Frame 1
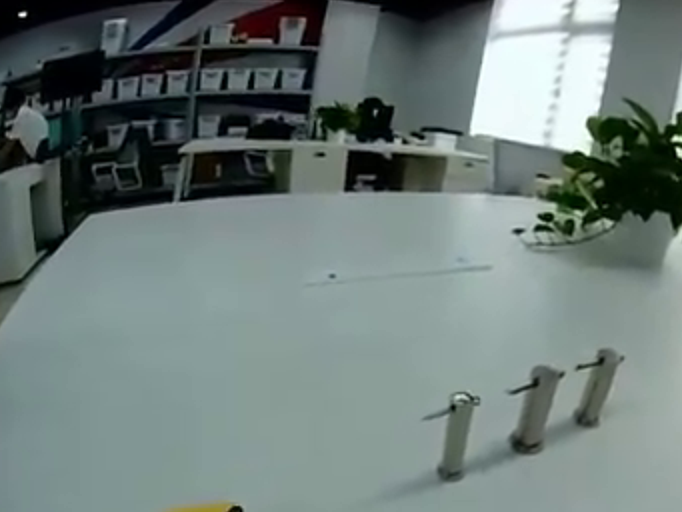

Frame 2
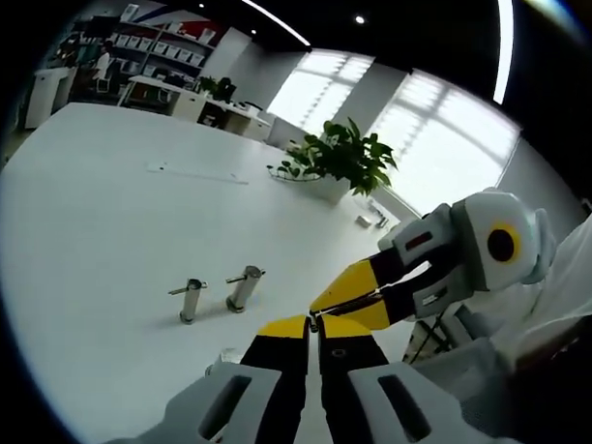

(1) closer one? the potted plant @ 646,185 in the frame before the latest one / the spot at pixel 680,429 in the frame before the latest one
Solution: Going with the spot at pixel 680,429 in the frame before the latest one.
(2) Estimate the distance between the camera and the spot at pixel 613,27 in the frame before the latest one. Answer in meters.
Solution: Depth: 2.52 m.
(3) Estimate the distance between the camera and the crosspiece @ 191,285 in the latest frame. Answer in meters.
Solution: Depth: 0.16 m.
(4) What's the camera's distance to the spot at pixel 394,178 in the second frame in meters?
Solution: 2.30 m.
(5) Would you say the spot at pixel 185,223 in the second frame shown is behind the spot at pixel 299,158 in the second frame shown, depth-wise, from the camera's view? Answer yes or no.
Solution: no
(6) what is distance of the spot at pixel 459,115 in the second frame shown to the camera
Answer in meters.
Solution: Close to 1.72 m.
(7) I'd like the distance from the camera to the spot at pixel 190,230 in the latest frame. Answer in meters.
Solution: Its depth is about 0.30 m.
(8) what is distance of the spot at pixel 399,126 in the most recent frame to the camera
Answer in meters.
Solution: The spot at pixel 399,126 in the most recent frame sits about 2.26 m away.
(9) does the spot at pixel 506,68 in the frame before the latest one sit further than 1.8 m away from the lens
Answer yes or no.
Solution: yes
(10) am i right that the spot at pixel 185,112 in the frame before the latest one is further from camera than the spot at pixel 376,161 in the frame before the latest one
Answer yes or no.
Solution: yes
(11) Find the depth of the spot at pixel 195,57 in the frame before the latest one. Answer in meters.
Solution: About 4.95 m.
